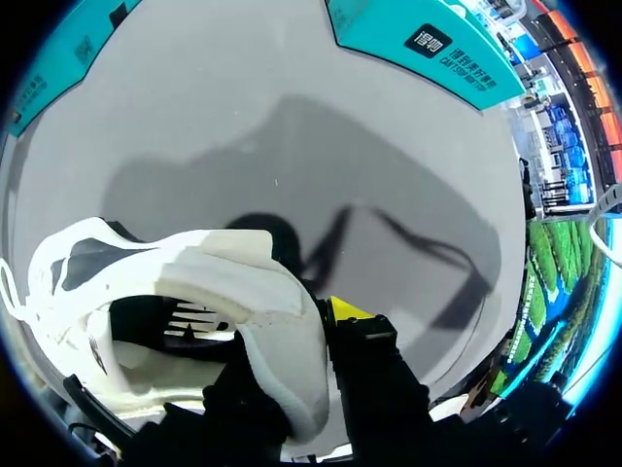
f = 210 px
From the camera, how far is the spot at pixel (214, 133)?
15.8cm

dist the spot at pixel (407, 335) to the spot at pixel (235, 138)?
29.1cm

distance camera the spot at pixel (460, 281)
24.7cm

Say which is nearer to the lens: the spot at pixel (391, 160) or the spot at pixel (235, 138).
The spot at pixel (235, 138)

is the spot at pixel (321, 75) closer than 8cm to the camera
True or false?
False

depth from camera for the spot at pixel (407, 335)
21.4cm

